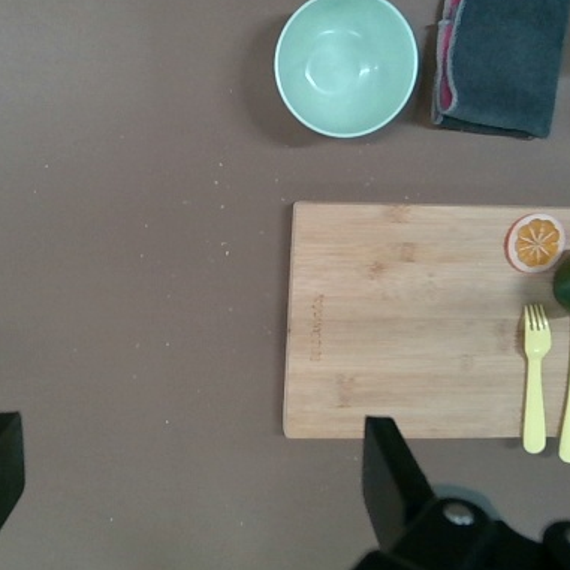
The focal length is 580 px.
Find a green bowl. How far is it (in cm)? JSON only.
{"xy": [346, 62], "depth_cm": 52.0}
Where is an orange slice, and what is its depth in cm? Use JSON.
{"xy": [536, 241], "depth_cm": 55.2}
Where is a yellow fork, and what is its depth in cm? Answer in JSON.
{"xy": [536, 374], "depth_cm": 57.7}
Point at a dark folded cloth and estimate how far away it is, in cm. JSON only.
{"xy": [503, 51], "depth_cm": 51.9}
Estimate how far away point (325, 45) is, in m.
0.514
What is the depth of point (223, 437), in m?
0.592
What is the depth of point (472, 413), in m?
0.585
